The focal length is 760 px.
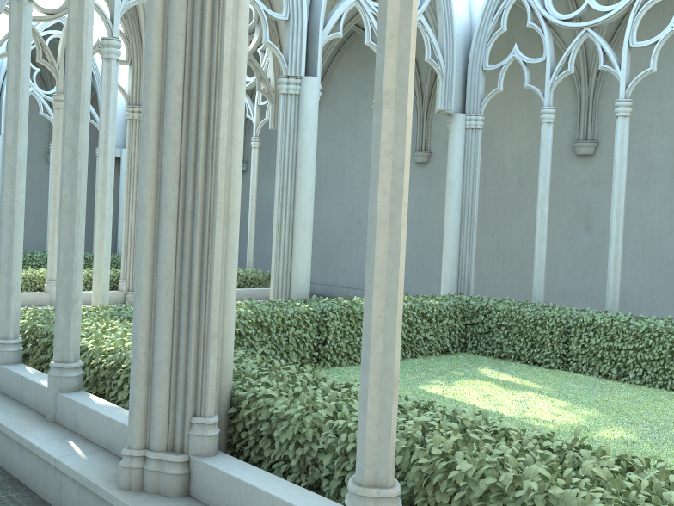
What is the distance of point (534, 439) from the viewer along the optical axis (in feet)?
12.8

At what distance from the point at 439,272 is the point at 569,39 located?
6.35m

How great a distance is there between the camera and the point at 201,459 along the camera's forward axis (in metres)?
4.26

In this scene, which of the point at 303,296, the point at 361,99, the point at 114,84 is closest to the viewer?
the point at 114,84

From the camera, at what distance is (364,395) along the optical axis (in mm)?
3318

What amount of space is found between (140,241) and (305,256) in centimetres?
650

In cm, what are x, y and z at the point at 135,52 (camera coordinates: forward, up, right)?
(1417, 375, -378)

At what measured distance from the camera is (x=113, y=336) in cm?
646

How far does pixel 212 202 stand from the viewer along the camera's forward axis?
170 inches

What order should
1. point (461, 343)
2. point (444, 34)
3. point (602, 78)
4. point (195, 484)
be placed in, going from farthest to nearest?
1. point (602, 78)
2. point (444, 34)
3. point (461, 343)
4. point (195, 484)

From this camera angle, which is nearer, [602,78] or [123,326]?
[123,326]

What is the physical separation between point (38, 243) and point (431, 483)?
80.7ft

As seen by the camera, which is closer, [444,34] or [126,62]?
[444,34]

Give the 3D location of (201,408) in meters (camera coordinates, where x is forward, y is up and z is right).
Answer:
(4.36, -0.89, -0.78)

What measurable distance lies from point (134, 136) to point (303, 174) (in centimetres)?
489

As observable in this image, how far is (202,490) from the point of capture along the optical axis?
4237 millimetres

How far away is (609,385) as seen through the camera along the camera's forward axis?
32.9 feet

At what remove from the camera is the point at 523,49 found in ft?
57.9

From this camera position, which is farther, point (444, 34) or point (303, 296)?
point (444, 34)

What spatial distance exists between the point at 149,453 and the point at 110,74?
5.87 m

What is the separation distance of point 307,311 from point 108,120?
3431 mm

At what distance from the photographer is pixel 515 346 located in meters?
11.5

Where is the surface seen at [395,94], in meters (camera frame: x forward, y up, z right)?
(3.27, 0.68, 0.25)
